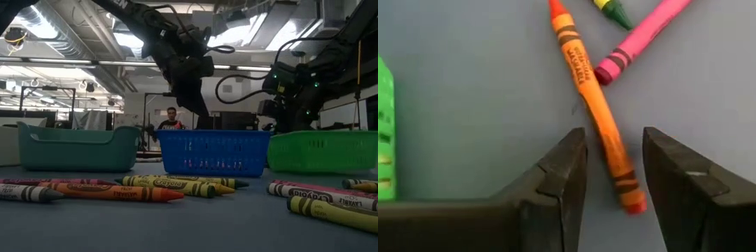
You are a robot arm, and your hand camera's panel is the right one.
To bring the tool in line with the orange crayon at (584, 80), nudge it left.
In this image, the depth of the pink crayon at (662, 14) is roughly 4.5 inches.
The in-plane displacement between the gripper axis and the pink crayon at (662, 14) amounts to 0.8 inches to the right and 1.9 inches up.
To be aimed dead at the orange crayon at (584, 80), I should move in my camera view up.
